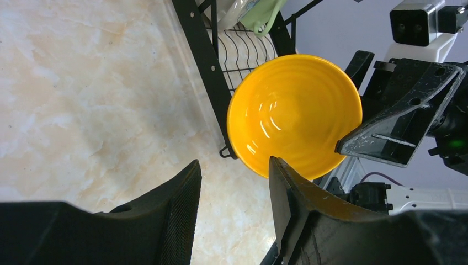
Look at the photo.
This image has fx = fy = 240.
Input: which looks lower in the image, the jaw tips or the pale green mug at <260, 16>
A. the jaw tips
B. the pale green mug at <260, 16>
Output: A. the jaw tips
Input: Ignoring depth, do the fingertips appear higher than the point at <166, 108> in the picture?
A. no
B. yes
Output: A. no
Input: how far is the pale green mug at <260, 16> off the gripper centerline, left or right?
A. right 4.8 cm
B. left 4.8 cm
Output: A. right 4.8 cm
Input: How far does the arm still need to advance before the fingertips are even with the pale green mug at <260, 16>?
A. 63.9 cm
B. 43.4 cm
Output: B. 43.4 cm
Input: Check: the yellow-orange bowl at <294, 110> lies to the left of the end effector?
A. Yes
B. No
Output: B. No
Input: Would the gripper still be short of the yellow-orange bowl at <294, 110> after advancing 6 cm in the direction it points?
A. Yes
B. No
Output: A. Yes
